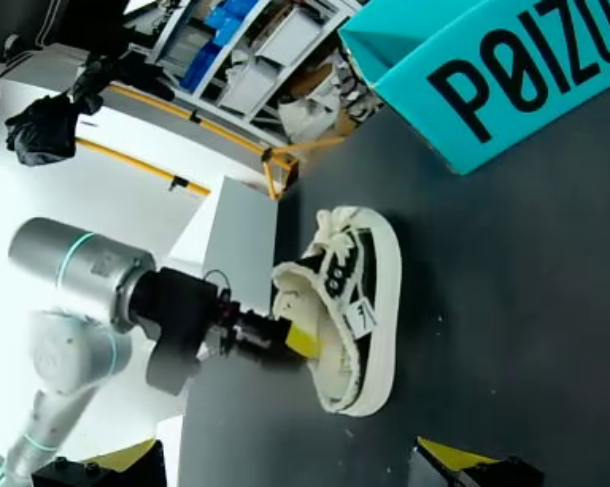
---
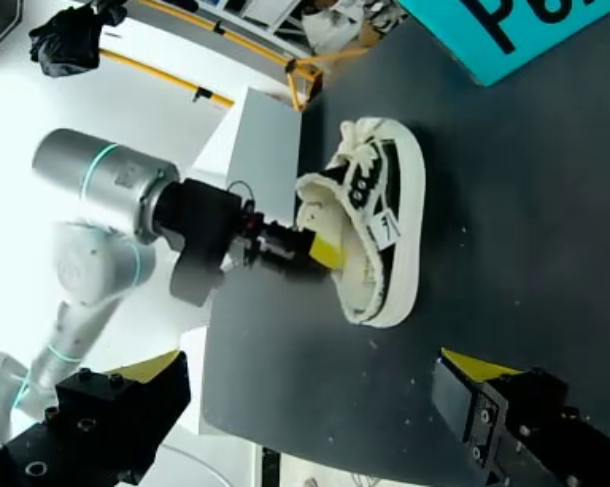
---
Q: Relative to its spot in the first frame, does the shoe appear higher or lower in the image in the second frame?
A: higher
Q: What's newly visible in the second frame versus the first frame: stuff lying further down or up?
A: down
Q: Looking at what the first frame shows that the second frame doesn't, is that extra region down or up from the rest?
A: up
